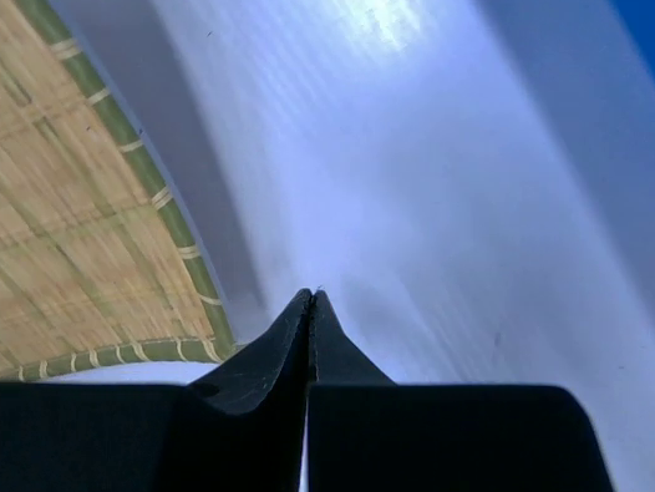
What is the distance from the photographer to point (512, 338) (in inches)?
7.32

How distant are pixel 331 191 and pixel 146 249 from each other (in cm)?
7.0

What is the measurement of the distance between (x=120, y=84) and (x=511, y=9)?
0.145m

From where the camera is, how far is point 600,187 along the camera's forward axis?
16.6 cm

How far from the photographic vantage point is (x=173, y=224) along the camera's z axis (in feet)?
0.501

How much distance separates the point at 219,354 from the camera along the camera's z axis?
0.596 ft

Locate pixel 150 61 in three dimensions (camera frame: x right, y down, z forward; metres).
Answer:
(-0.067, -0.070, 0.184)

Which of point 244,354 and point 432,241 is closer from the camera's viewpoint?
point 244,354

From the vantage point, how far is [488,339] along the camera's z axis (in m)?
0.188

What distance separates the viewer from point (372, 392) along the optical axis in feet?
0.112

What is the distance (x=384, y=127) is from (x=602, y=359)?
119 mm

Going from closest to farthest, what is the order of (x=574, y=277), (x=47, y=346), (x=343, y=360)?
(x=343, y=360)
(x=574, y=277)
(x=47, y=346)

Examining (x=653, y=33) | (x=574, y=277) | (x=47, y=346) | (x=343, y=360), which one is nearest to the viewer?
(x=343, y=360)

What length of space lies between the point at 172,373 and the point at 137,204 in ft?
0.298

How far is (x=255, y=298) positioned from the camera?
0.666ft

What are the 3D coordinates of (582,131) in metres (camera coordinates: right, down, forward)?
(0.086, -0.039, 0.163)

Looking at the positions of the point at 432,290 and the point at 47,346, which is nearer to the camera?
the point at 432,290

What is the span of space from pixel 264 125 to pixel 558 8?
0.351 ft

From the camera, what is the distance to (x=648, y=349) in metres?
0.177

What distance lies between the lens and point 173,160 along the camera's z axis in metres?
0.192

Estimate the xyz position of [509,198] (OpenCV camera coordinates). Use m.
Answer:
(0.065, -0.017, 0.173)

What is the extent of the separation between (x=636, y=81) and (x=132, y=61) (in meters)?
0.178

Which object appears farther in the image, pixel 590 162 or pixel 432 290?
pixel 432 290
